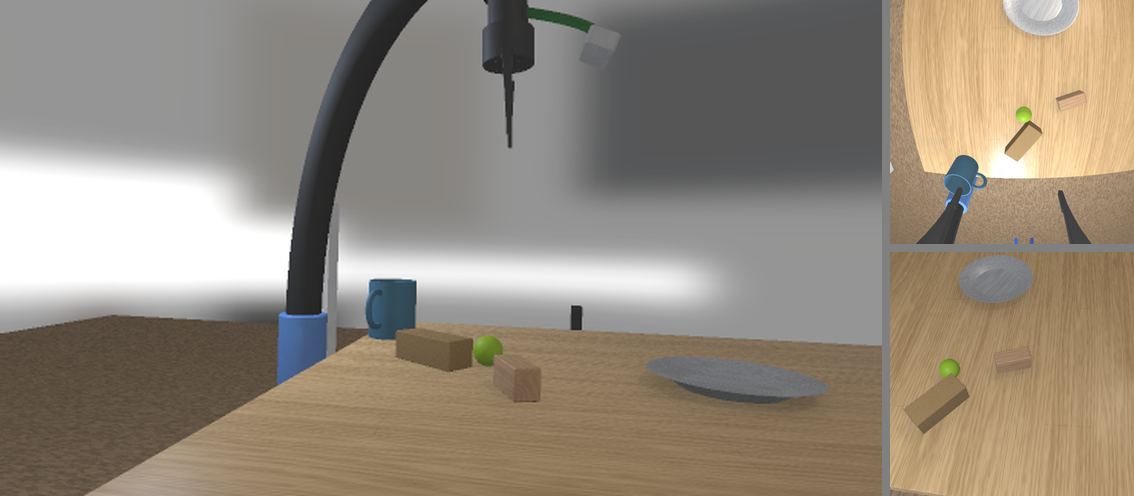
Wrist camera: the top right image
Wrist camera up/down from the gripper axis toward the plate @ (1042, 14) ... up
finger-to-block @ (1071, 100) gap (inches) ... 11.7
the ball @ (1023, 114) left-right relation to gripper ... right
